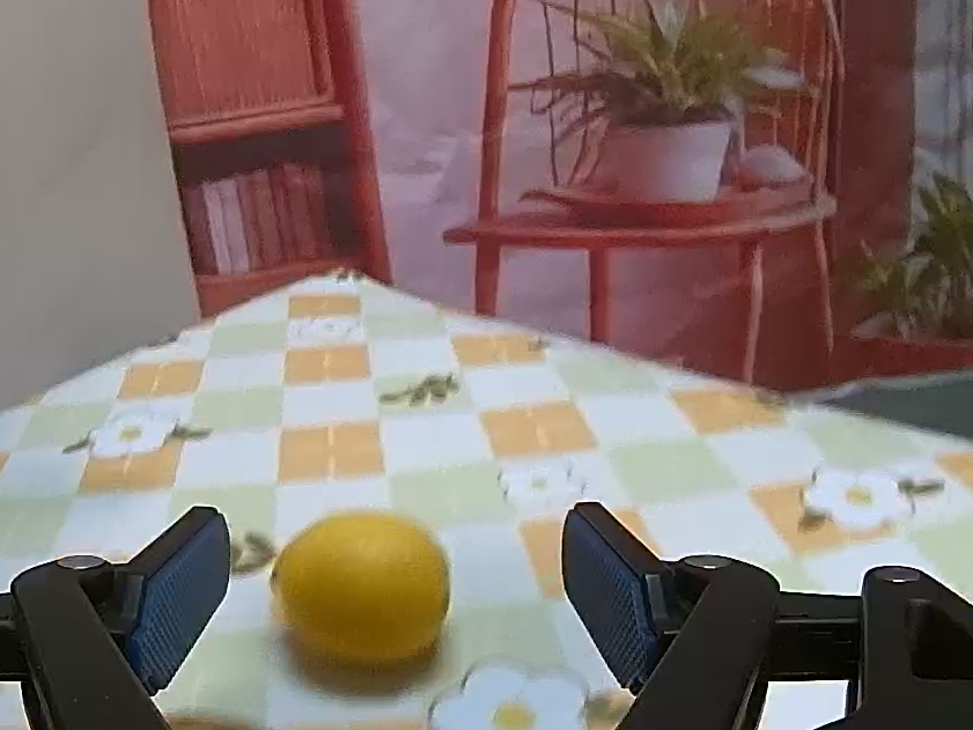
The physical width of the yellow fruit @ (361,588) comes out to 6.2 cm.
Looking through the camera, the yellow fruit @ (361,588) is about 28.5 cm away.
